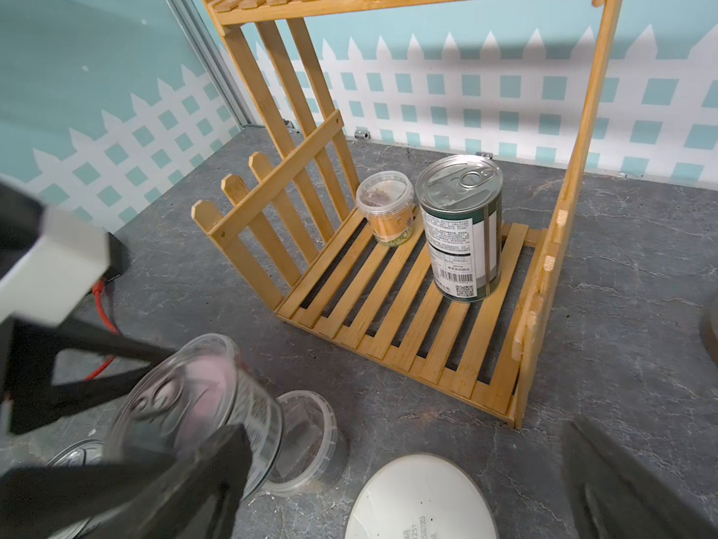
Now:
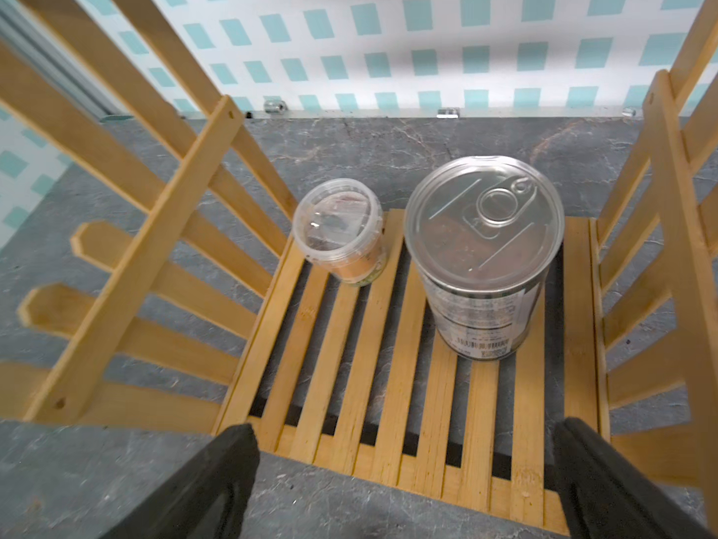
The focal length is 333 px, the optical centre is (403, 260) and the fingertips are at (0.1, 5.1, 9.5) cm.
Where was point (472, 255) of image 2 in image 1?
[449, 199]
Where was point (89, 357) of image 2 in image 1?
[238, 219]
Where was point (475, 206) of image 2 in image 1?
[458, 178]
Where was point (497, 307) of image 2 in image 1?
[457, 229]
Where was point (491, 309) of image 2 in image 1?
[454, 232]
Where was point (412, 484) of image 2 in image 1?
[392, 360]
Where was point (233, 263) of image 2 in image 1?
[315, 211]
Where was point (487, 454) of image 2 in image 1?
[445, 354]
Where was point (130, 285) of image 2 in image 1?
[264, 193]
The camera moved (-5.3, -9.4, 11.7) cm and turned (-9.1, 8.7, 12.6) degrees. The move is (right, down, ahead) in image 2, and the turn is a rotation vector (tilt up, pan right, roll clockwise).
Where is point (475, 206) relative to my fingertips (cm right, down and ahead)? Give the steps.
In image 1: (458, 178)
Lens distortion: small
With the camera's turn undone = (458, 178) rotated by (9.1, -8.7, -12.6) degrees = (383, 115)
Parallax in x = 383 − 475 = -92 px
Pixels from centre = 383 − 403 = -20 px
Depth = (focal length × move right − pixels from centre × move ahead) ÷ parallax = (333 × (-5.3) − (-20) × 11.7) ÷ (-92) = (-1764.9 − (-234)) ÷ (-92) = -1530.9 ÷ (-92) = 16.6 cm
Right of the camera ≈ 3.6 cm
Down from the camera ≈ -2.5 cm
From the fingertips = (right, down, depth) − fingertips = (3.6, -2.5, 16.6) − (0.1, 5.1, 9.5) = (3.5, -7.6, 7.1) cm
Between the fingers? no
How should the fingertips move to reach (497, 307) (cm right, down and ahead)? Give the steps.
In image 1: (457, 229)
Lens distortion: small
With the camera's turn undone = (457, 229) rotated by (9.1, -8.7, -12.6) degrees = (393, 170)
Parallax in y = 170 − 307 = -137 px
Pixels from centre = 170 − 260 = -90 px
Depth = (focal length × move down − pixels from centre × move ahead) ÷ parallax = (333 × (-9.4) − (-90) × 11.7) ÷ (-137) = (-3130.2 − (-1053)) ÷ (-137) = -2077.2 ÷ (-137) = 15.2 cm
Right of the camera = (x − centre x) × depth ÷ focal length = (497 − 403) × 15.2 ÷ 333 = 4.3 cm
Down from the camera = (y − centre y) × depth ÷ focal length = (307 − 260) × 15.2 ÷ 333 = 2.1 cm
From the fingertips = (right, down, depth) − fingertips = (4.3, 2.1, 15.2) − (0.1, 5.1, 9.5) = (4.2, -3.0, 5.7) cm
Between the fingers? no
